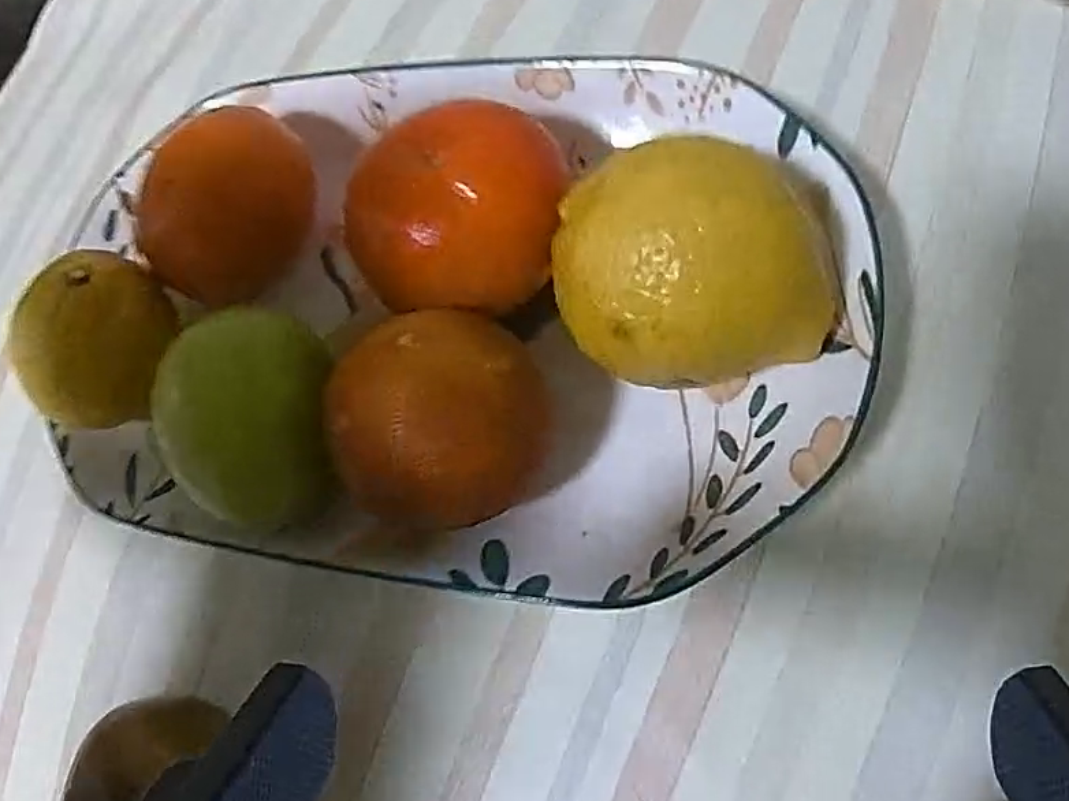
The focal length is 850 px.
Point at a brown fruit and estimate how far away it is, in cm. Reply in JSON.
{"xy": [434, 406], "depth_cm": 18.7}
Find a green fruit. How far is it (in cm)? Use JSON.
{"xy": [237, 406], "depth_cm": 19.4}
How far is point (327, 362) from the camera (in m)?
0.208
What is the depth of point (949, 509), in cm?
21.8
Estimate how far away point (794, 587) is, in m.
0.218
